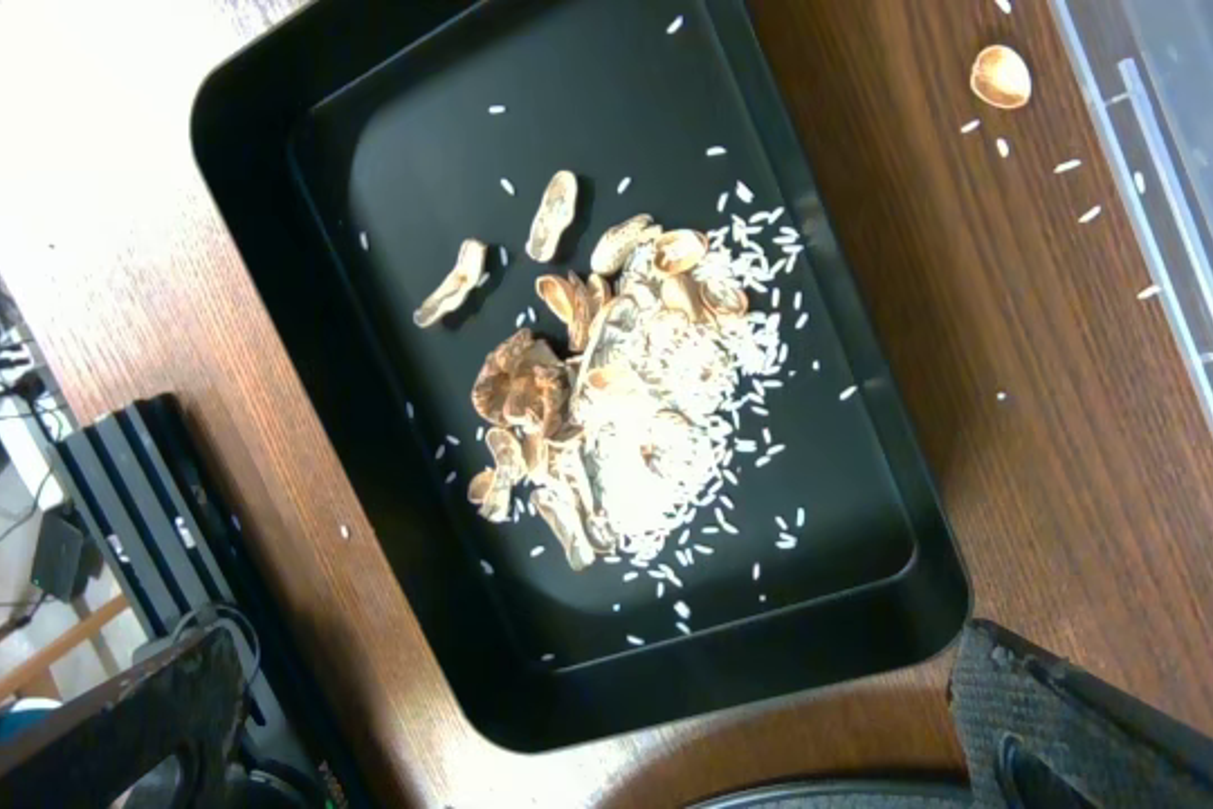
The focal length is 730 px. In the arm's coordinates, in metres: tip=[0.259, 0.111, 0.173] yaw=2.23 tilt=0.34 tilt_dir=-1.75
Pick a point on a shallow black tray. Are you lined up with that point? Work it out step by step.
Shallow black tray: pixel (349, 142)
Going straight down, the gripper lands at: (715, 404)
Error right in the image: about -0.143 m
Error up in the image: about 0.093 m
Image right, in the arm's axes = (cos(yaw), sin(yaw)) = (cos(2.23), sin(2.23)) = (-0.612, 0.790)
Image up, in the arm's axes = (-sin(yaw), cos(yaw)) = (-0.790, -0.612)
Move = error right * image right + error up * image up = -0.143 * (-0.612, 0.790) + 0.093 * (-0.790, -0.612) = (0.014, -0.170) m
Goal = tip + move = (0.259, 0.111) + (0.014, -0.170) = (0.273, -0.059) m
Length of the move = sqrt(0.014^2 + (-0.170)^2) = 0.171 m
Lined up (within 0.02 m)? 0.171 >= 0.02, so no
